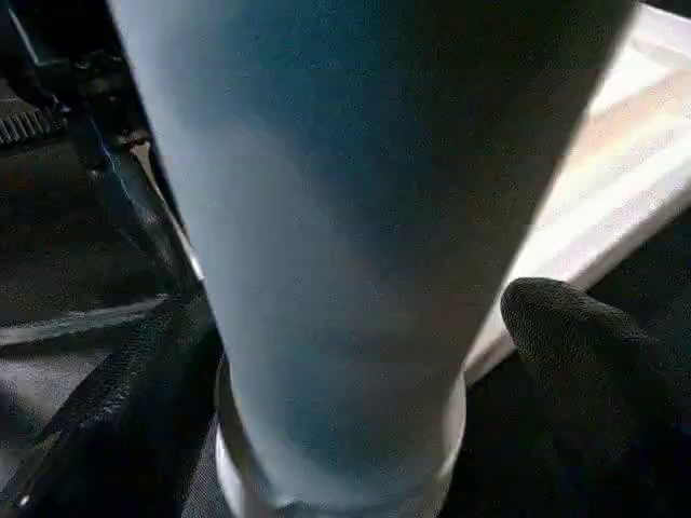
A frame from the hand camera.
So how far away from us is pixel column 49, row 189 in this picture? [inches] 8.7 in
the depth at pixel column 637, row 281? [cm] 18.3 cm
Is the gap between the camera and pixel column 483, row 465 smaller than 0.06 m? No
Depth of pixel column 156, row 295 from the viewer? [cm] 18.1 cm
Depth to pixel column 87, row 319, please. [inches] 6.9 in
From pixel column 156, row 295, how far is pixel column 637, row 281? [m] 0.207 m
